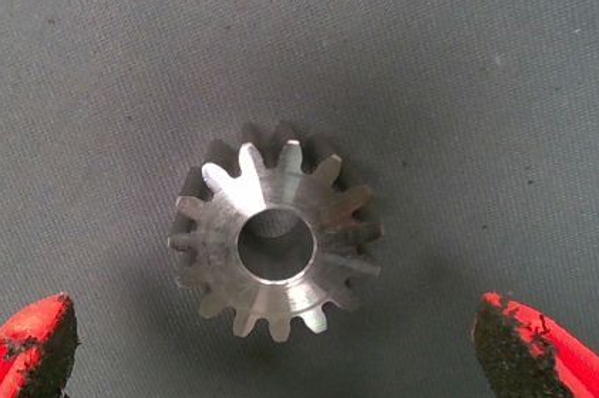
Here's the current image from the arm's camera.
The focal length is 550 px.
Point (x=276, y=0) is 0.0 cm above the work surface.
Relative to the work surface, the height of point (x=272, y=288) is 2.0 cm.
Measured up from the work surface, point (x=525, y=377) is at 5.0 cm.
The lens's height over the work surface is 12.3 cm.
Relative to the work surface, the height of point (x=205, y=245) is 1.9 cm.
